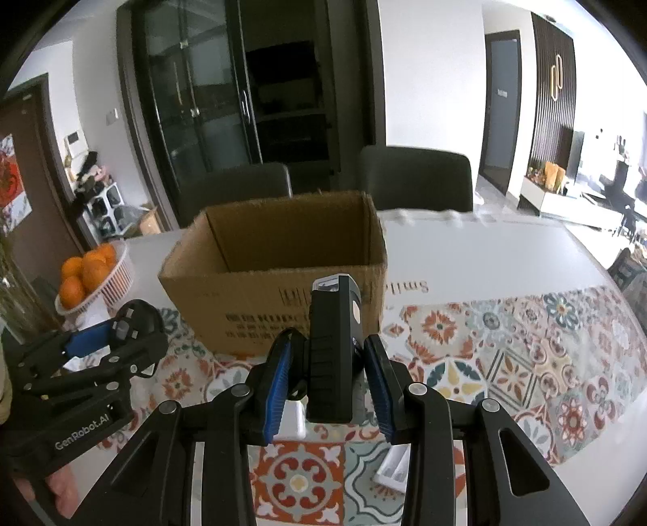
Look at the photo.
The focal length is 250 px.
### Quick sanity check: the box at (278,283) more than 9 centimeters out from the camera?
yes

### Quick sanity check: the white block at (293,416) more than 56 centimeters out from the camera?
no

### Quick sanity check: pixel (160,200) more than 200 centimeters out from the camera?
no

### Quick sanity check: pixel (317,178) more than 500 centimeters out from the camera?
no

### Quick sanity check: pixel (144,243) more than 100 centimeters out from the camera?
no

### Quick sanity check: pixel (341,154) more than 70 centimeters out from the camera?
yes

